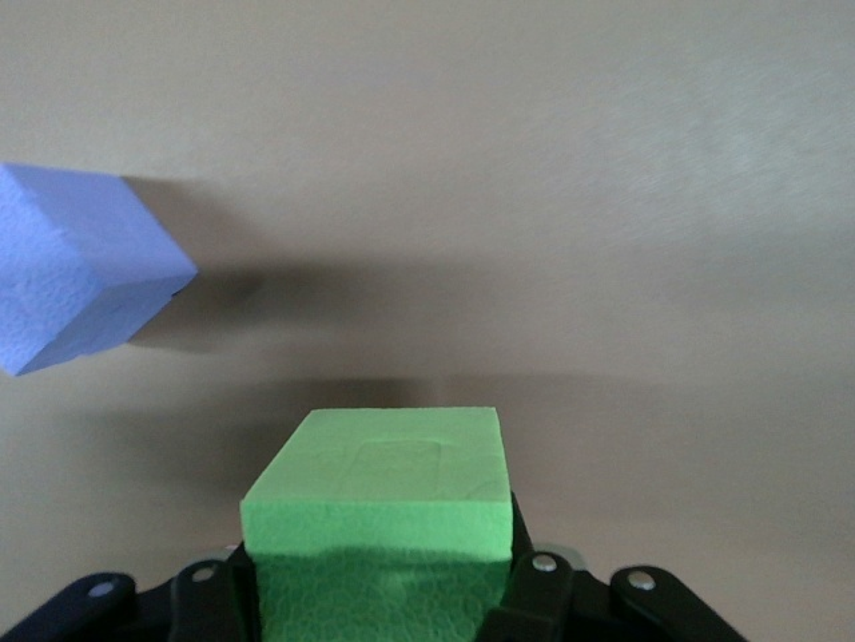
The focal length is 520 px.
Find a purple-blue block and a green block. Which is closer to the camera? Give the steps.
Purple-blue block: pixel (90, 266), depth ~ 18.5 cm
Green block: pixel (378, 520), depth ~ 11.1 cm
Comparison: 11.1 < 18.5
Closer: green block
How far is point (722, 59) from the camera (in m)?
0.196
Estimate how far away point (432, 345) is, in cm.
23.4
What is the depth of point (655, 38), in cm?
19.8
